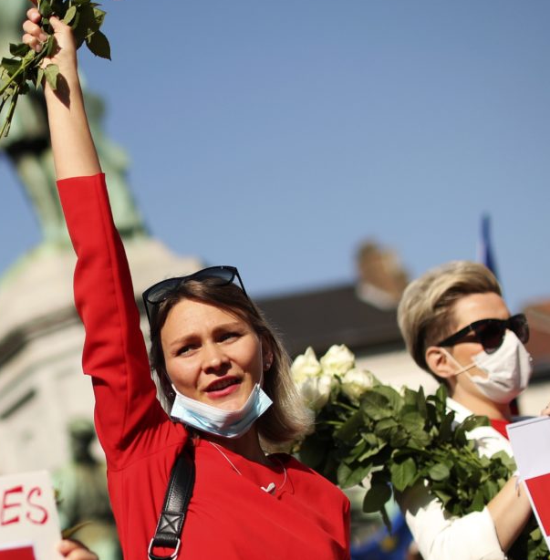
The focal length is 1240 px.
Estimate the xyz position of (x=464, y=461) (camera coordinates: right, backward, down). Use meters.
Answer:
(0.57, -3.71, 0.54)

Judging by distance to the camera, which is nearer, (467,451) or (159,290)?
(159,290)

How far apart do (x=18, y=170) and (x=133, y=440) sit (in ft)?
34.7

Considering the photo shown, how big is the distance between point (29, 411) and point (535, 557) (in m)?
9.36

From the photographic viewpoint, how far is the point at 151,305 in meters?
3.19

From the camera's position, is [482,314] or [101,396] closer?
[101,396]

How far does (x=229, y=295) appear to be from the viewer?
315cm

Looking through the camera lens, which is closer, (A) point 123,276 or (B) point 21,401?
(A) point 123,276

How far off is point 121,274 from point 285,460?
75 cm

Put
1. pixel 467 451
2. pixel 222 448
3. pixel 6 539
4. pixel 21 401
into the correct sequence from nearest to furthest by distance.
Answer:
1. pixel 6 539
2. pixel 222 448
3. pixel 467 451
4. pixel 21 401

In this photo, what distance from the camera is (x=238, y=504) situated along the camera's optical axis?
285 cm

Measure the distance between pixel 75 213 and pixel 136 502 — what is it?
673 mm

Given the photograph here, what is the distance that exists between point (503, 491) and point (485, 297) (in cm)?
77

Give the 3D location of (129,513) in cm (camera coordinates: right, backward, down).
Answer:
(-33, -278, 52)

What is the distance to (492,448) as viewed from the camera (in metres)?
3.84

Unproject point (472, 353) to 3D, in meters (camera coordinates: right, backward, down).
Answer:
(0.64, -4.04, 0.24)

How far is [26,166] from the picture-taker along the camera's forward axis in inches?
512

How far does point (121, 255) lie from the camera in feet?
9.44

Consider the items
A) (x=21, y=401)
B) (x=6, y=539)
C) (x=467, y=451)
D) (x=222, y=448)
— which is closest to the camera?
(x=6, y=539)

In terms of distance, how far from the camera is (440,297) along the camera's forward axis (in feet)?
13.5

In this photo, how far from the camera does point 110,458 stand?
288 cm

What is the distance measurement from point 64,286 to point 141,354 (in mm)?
9343

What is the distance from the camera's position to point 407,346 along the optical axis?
421 cm
